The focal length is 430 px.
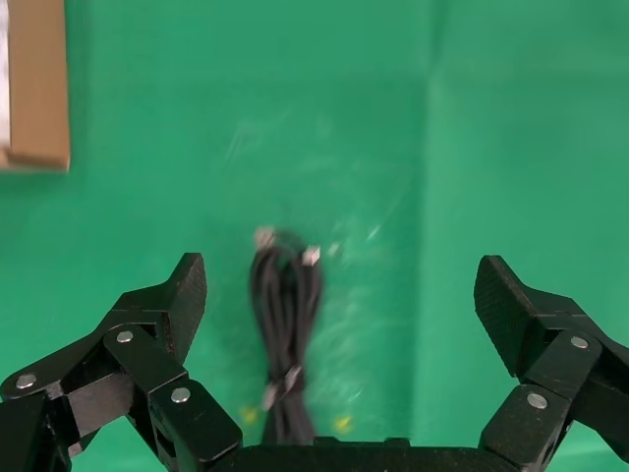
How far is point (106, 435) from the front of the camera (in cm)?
31.0

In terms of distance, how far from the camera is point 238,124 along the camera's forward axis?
28.4cm

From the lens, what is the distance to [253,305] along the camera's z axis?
285 millimetres

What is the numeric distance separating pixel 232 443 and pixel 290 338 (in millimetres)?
211

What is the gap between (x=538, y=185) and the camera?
10.98 inches

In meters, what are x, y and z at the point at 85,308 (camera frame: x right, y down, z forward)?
(-0.161, 0.051, 0.299)

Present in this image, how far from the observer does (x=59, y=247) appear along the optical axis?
0.975 ft

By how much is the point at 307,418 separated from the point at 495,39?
10.99 inches

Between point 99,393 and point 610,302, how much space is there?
0.310 m

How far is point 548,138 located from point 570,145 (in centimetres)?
1.5

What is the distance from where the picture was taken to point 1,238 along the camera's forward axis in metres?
0.299

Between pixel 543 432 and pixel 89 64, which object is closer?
pixel 543 432

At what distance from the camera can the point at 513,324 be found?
126 millimetres

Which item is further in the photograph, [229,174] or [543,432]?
[229,174]

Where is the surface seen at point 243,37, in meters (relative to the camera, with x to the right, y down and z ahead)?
(-0.046, -0.129, 0.279)

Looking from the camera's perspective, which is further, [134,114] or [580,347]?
[134,114]

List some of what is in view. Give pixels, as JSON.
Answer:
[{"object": "data cable", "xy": [285, 340]}]

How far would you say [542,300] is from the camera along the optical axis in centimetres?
12.1
